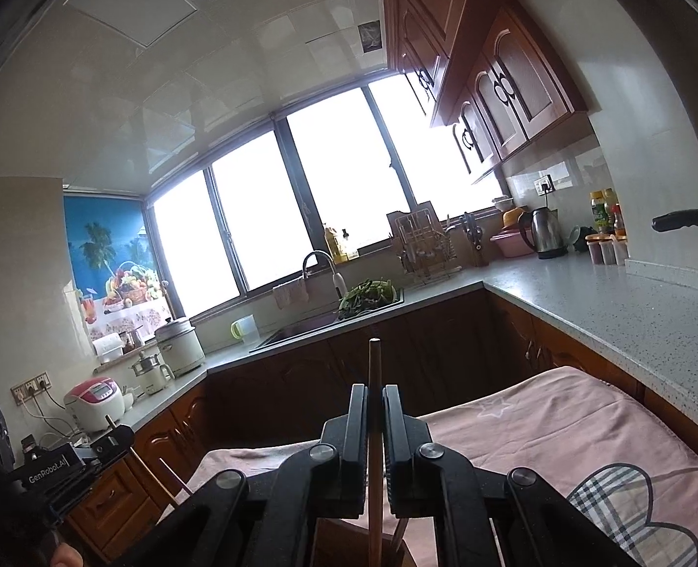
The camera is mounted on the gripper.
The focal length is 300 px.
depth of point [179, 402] 116.9 cm
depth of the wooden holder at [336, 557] 13.9 cm
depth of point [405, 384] 126.9 cm
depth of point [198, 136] 182.3 cm
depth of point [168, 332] 151.1 cm
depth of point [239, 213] 212.8 cm
